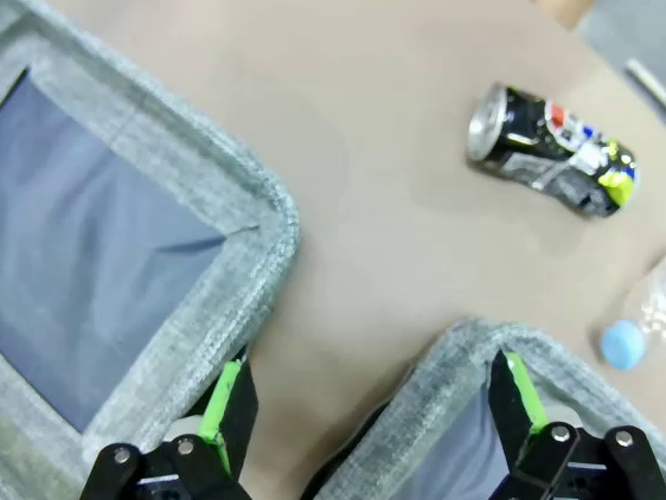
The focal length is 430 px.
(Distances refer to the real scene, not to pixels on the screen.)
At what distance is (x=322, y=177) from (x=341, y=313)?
8.1cm

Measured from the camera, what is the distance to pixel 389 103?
0.882 feet

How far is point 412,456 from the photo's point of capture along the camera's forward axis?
171 millimetres

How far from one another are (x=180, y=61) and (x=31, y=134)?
0.380 feet

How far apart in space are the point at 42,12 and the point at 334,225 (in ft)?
0.702

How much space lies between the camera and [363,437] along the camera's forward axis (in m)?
0.234

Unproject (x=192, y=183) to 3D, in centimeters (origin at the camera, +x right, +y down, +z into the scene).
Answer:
(-8.1, -3.9, 24.1)

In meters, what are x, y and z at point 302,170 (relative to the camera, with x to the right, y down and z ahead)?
(-0.018, -0.048, 0.258)

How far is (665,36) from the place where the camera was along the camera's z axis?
4.270ft

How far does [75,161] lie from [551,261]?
317 millimetres

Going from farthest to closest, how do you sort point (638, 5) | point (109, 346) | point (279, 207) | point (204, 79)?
point (638, 5) → point (204, 79) → point (109, 346) → point (279, 207)

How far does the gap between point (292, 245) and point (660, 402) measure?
316 millimetres

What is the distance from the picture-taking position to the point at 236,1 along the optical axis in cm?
27.0

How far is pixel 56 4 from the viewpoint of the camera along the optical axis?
258 millimetres

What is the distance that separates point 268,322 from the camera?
0.243 meters

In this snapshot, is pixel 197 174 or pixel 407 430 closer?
pixel 407 430

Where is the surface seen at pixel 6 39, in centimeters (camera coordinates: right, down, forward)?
(-23.9, -15.5, 22.4)

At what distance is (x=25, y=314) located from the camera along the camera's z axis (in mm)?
224

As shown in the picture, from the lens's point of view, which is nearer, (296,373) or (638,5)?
(296,373)

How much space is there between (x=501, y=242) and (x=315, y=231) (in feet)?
0.388

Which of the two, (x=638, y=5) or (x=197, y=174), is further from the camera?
(x=638, y=5)

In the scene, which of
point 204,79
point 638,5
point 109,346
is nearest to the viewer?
point 109,346

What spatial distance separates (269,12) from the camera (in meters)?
0.271
